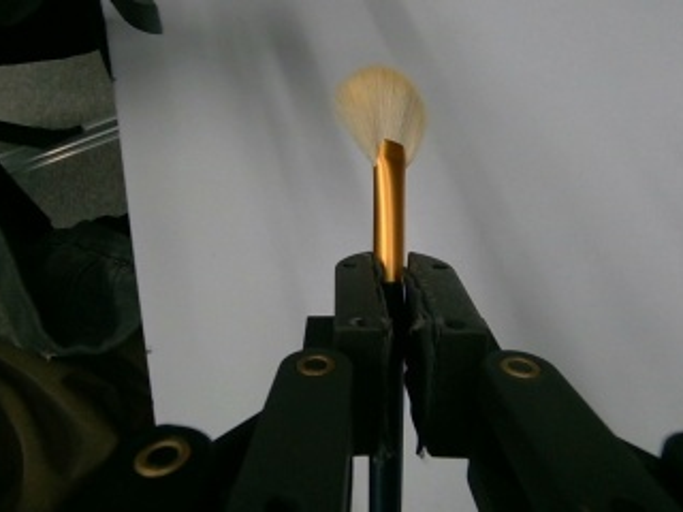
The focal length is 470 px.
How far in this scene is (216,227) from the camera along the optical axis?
25.7cm

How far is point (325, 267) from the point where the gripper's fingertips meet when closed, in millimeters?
123

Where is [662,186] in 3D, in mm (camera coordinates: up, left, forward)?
(33, -153, 219)

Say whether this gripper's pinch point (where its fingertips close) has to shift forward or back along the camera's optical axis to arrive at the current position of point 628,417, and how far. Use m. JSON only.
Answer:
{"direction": "forward", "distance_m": 0.070}

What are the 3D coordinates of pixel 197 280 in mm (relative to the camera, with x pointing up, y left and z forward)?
(-13, 76, 245)

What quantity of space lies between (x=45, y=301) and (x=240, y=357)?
187 millimetres

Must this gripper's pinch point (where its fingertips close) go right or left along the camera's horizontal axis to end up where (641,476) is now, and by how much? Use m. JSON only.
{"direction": "right", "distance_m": 0.022}

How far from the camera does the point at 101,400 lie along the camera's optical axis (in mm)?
322

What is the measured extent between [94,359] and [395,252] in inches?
11.86

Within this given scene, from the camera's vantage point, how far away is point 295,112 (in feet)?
0.92

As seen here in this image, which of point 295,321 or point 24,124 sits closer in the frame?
point 295,321

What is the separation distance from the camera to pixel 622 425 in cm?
18.1

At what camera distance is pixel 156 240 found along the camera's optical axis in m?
0.26

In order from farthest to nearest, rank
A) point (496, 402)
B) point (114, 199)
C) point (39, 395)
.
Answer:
point (114, 199) → point (39, 395) → point (496, 402)

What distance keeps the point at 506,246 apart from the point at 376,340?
16.5 centimetres

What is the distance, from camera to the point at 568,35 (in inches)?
10.54

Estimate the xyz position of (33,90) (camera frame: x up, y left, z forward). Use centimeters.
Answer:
(42.9, 79.9, 119.5)

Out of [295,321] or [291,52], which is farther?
[291,52]

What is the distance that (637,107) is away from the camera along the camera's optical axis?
239 millimetres

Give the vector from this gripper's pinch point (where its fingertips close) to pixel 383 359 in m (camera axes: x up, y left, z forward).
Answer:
(-0.010, 0.003, -0.037)

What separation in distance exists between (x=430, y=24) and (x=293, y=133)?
0.371 ft

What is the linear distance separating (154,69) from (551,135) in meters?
0.26

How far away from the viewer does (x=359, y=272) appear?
96 mm

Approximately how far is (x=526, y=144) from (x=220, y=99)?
0.19 meters

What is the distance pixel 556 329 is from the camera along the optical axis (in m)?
0.20

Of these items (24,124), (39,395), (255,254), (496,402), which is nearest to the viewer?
(496,402)

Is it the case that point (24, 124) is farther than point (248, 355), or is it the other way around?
point (24, 124)
